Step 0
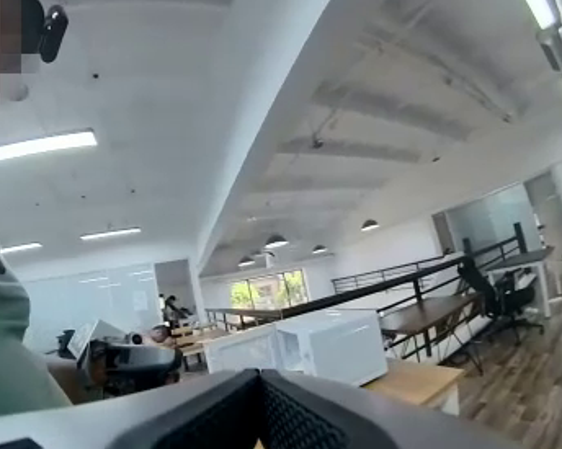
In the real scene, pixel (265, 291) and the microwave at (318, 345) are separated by twenty feet, point to point.
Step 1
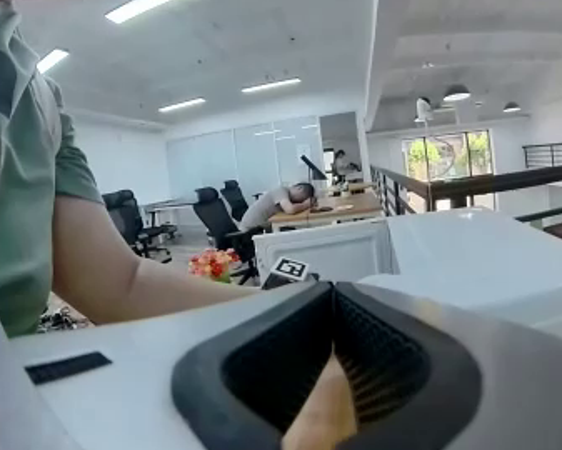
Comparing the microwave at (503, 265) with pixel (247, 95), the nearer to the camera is the microwave at (503, 265).
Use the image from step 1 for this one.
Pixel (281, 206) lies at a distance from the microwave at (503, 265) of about seven feet.
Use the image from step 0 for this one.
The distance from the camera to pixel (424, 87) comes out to eleven feet.
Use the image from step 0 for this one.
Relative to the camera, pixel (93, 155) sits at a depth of eleven feet.
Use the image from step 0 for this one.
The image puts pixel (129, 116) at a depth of nine feet.
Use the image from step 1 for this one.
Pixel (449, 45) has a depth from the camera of eleven feet.
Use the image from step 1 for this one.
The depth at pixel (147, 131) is twenty feet.
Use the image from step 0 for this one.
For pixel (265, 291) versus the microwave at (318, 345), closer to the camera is the microwave at (318, 345).
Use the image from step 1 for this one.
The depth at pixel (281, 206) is eight feet.
